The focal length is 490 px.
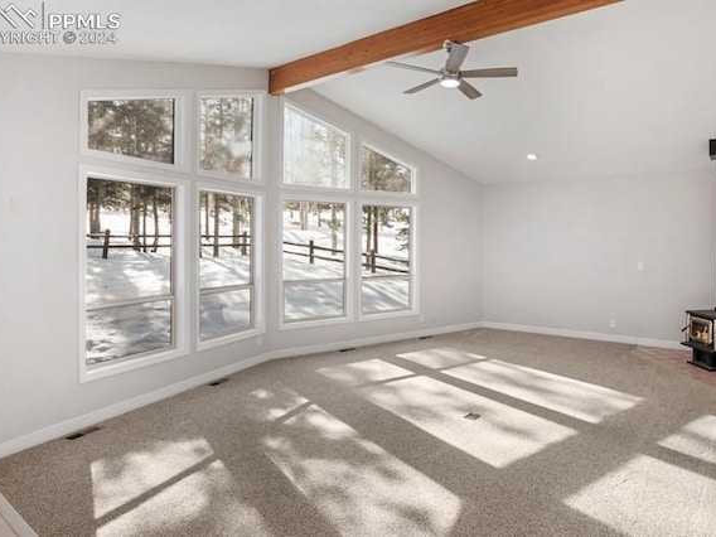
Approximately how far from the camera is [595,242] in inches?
294

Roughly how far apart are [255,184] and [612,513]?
4.71 m

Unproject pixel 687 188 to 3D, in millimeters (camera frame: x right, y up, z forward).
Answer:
(4529, 1099, 6637)

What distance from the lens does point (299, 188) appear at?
6.38m

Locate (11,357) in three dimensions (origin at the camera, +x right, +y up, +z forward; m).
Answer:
(-2.41, -0.62, 3.45)

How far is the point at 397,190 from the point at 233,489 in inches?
214

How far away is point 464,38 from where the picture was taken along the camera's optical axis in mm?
4049

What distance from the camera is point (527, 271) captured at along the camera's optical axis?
8.18 metres

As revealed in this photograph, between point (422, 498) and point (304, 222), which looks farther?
point (304, 222)

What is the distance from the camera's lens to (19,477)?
10.2 ft

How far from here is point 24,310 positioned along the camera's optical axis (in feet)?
11.5

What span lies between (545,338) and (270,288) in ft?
14.3

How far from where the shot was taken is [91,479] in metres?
3.09

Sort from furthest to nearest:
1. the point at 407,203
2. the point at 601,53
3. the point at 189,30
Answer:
the point at 407,203 → the point at 601,53 → the point at 189,30

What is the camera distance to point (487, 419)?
13.6 ft

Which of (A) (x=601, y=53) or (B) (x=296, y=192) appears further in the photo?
(B) (x=296, y=192)

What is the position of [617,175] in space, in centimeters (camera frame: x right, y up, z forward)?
(386, 138, 721)

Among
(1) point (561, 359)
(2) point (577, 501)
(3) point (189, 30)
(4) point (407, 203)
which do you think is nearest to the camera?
(2) point (577, 501)

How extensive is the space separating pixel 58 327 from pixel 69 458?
98cm

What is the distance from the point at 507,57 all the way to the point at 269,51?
236 centimetres

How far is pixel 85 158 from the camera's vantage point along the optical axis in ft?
12.8

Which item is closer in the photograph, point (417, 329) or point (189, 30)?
point (189, 30)

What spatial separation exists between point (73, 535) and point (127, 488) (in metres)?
0.48
